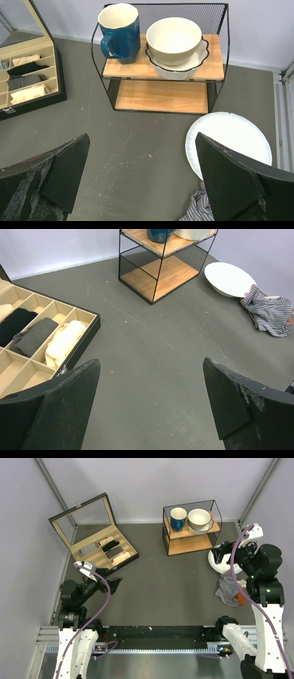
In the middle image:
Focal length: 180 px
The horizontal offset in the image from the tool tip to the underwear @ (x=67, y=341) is 180mm left.
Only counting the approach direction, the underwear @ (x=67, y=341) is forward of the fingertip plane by 163mm.
